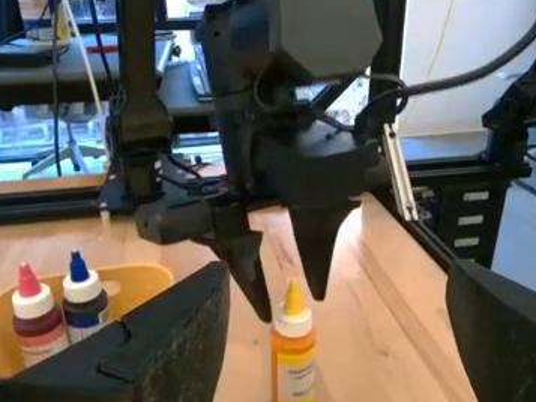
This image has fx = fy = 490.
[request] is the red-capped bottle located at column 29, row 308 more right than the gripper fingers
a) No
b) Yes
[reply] a
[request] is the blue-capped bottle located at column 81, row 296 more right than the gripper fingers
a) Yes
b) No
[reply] b
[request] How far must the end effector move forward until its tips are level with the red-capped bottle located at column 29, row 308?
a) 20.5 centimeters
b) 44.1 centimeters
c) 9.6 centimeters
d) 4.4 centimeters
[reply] a
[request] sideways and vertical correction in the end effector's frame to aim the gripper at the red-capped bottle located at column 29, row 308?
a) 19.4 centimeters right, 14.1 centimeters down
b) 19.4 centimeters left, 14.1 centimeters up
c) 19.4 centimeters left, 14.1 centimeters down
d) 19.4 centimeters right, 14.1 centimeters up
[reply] c
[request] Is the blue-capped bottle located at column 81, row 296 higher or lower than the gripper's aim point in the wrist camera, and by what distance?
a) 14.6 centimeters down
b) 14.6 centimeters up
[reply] a
